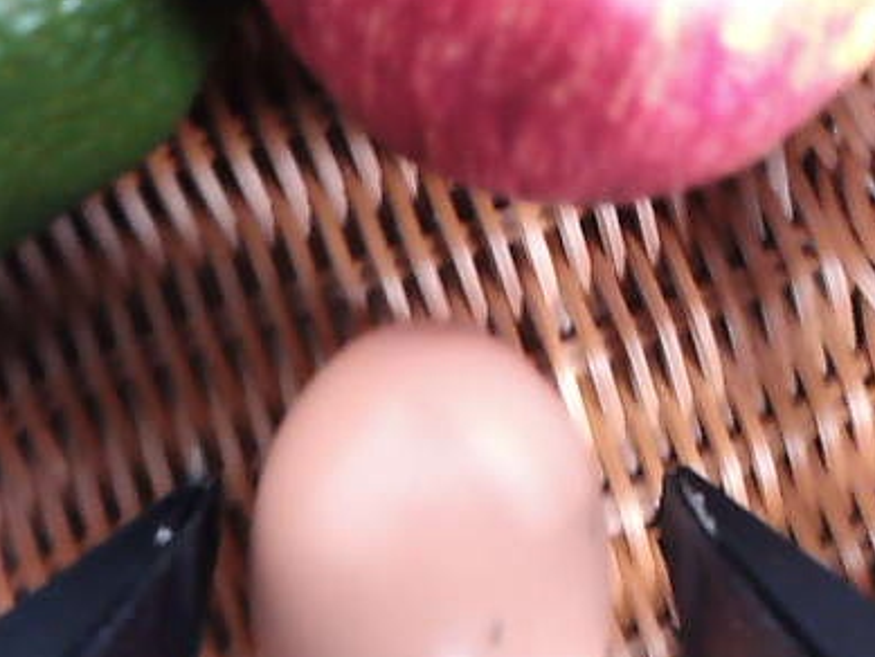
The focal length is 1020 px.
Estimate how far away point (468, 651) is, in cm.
10.7
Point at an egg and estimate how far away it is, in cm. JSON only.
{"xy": [430, 552], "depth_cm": 10.6}
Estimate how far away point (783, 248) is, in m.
0.145
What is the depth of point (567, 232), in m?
0.144
